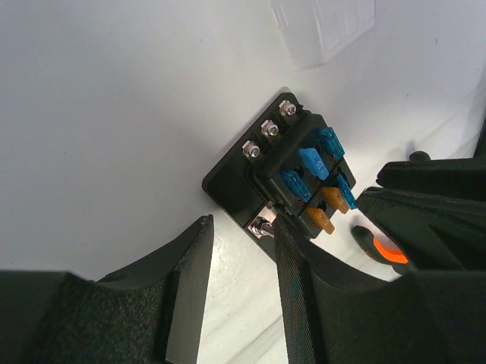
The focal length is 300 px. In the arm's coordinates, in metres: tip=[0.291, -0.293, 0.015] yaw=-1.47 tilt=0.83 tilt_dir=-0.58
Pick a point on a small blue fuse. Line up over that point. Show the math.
Small blue fuse: at (345, 189)
Where the gripper would land: (224, 215)
Gap right in the picture ≈ 0.062 m
Gap up in the picture ≈ 0.010 m
Picture right, in the arm's axes = (cos(yaw), sin(yaw)) = (cos(-1.47), sin(-1.47)) = (0.101, -0.995)
Picture up, in the arm's axes = (-sin(yaw), cos(yaw)) = (0.995, 0.101)
Move = gap right × picture right + gap up × picture up = 0.062 × (0.101, -0.995) + 0.010 × (0.995, 0.101) = (0.016, -0.061) m
New position = tip + move = (0.291, -0.293) + (0.016, -0.061) = (0.307, -0.354) m
Length of the move = √(0.016² + (-0.061)²) = 0.063 m
Lined up to begin with (within 0.02 m)? 0.063 ≥ 0.02, so no
